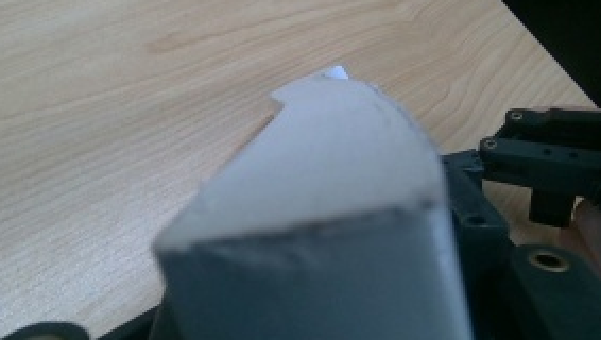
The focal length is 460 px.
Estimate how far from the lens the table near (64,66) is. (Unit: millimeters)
178 millimeters
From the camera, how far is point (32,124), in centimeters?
16.4 centimeters
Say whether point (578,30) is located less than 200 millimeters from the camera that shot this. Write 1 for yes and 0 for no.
0
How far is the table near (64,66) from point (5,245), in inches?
2.8 inches
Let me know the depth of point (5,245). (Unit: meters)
0.145 meters
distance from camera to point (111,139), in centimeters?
17.4 centimeters
